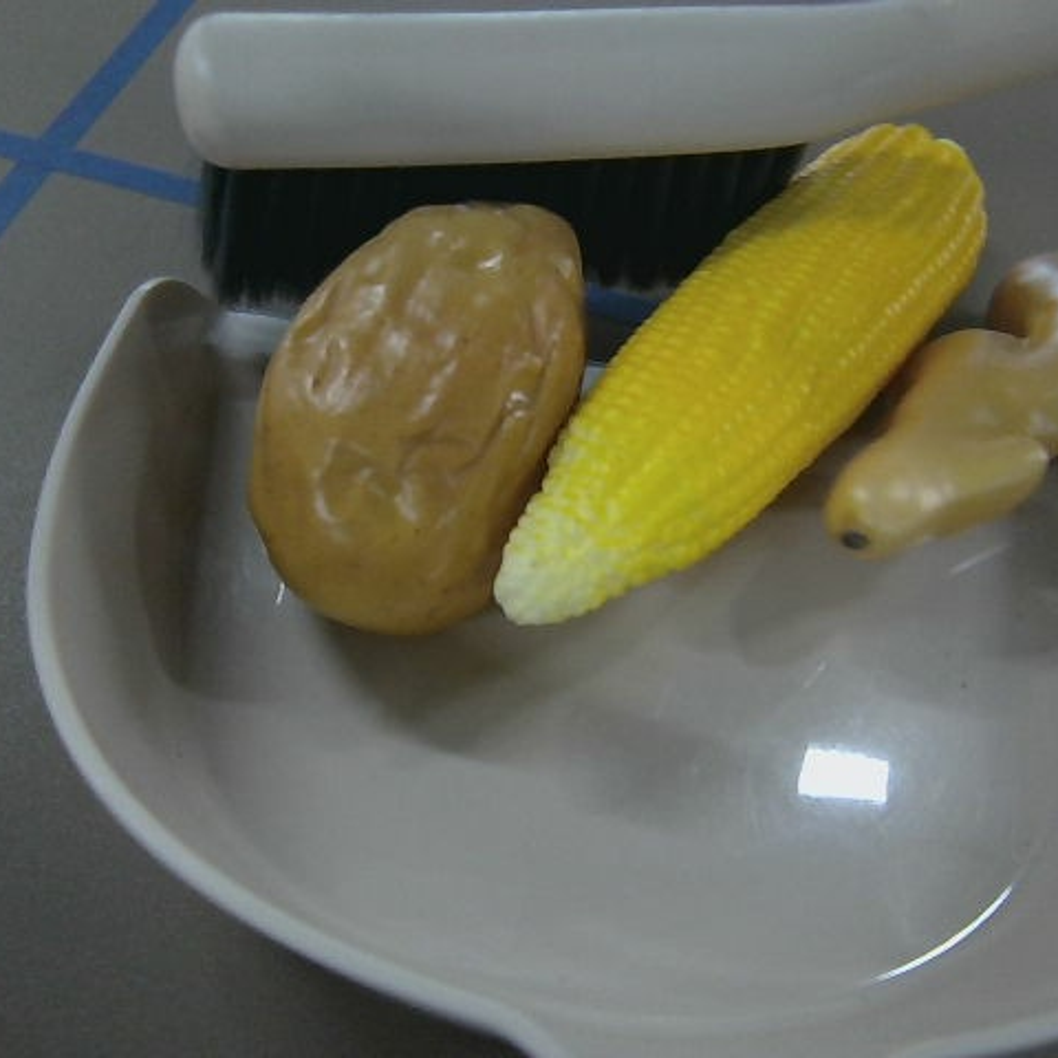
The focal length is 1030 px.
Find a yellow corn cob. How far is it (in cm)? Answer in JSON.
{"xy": [799, 318], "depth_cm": 21.3}
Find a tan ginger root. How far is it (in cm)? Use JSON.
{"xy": [1003, 397], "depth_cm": 22.5}
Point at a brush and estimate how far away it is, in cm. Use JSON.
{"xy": [651, 122], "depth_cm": 20.3}
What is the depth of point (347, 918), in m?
0.184
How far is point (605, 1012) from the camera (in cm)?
18.1
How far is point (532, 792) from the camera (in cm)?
20.1
